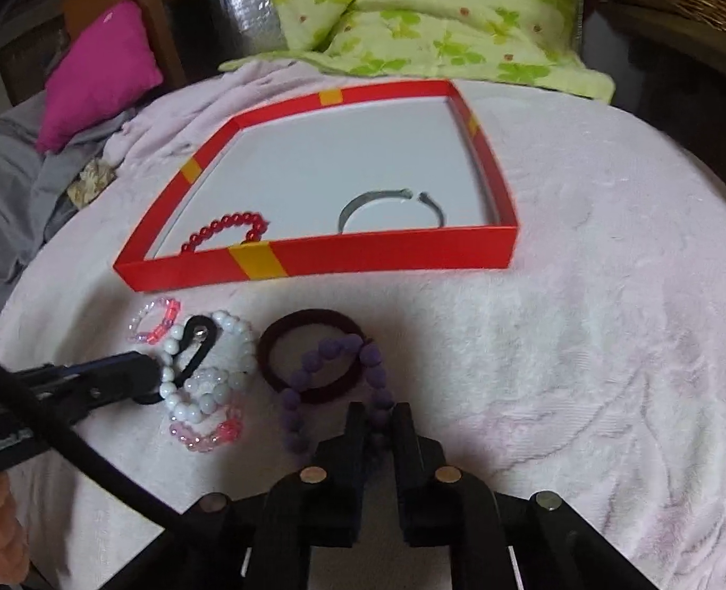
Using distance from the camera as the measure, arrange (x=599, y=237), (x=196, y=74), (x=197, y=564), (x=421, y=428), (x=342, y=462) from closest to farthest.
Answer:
(x=197, y=564)
(x=342, y=462)
(x=421, y=428)
(x=599, y=237)
(x=196, y=74)

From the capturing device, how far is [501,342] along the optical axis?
0.457 feet

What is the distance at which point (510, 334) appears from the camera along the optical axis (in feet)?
0.464

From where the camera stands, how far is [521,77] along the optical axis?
1.361 feet

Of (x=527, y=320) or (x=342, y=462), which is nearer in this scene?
(x=342, y=462)

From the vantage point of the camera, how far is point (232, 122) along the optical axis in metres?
0.344

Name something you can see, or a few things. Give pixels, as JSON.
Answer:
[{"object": "dark red hair tie", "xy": [311, 317]}, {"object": "magenta cushion", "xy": [99, 75]}, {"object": "silver bangle", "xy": [368, 198]}, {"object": "white bead bracelet", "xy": [234, 327]}, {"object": "purple bead bracelet", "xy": [294, 420]}, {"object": "small pink bracelet", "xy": [205, 439]}]

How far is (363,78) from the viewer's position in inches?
19.28

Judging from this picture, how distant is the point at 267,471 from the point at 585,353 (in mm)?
155

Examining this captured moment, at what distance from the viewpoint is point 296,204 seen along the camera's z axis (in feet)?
0.733

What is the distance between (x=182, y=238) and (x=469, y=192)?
0.220 meters

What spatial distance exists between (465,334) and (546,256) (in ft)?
0.251

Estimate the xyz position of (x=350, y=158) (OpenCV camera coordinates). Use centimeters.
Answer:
(-1.1, -11.3, 25.3)

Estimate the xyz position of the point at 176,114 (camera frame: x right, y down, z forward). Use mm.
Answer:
(-327, -325, 441)

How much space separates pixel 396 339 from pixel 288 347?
0.171 feet

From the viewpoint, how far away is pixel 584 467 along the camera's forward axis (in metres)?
0.096

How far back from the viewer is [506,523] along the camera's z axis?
5.7 centimetres

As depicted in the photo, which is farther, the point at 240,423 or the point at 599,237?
the point at 599,237
